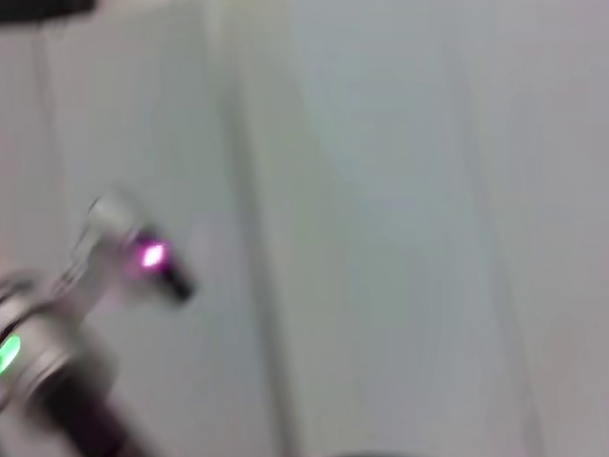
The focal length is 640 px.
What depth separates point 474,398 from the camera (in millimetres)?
694

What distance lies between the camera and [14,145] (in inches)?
52.06

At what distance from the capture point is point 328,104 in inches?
36.30

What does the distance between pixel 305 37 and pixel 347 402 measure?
57.2 centimetres

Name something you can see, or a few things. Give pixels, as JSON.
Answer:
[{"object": "lit silver arm segment", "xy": [15, 347]}]

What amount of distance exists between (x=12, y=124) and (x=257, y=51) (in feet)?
1.795

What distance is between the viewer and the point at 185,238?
1.316 meters

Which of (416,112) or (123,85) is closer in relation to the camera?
(416,112)

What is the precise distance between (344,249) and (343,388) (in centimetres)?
24.2

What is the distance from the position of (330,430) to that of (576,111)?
0.788 m

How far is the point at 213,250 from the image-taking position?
1.311 metres

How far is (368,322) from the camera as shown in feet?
3.023

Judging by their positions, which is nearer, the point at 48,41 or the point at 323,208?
the point at 323,208

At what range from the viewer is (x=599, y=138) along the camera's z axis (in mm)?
476

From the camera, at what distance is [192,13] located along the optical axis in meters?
1.323

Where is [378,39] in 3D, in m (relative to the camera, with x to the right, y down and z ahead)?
(0.088, -0.223, 0.763)

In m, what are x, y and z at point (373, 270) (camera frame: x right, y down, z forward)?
(0.095, 0.058, 0.880)

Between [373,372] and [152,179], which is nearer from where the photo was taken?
[373,372]
